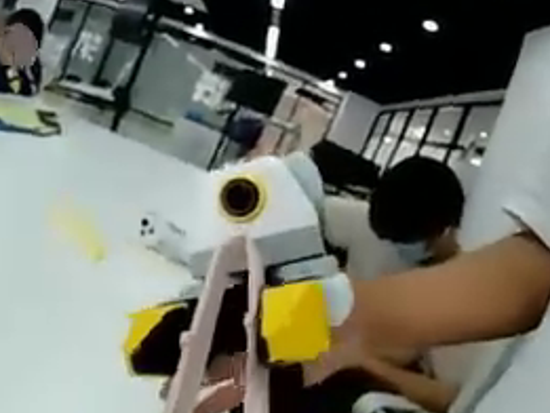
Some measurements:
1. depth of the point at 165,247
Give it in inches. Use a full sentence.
As far as I can tell, the point at 165,247 is 29.1 inches from the camera.
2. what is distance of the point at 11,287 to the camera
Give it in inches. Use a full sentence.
The depth at the point at 11,287 is 17.0 inches.
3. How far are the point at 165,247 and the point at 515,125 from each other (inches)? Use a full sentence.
distance from the point at 165,247 to the point at 515,125 is roughly 106.0 inches
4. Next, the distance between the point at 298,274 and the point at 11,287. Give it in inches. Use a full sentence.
The real-world distance between the point at 298,274 and the point at 11,287 is approximately 14.5 inches.
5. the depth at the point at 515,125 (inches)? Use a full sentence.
Relative to the camera, the point at 515,125 sits at a depth of 103.9 inches.
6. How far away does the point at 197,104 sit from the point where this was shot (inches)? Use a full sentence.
From the viewpoint of this photo, the point at 197,104 is 224.0 inches away.
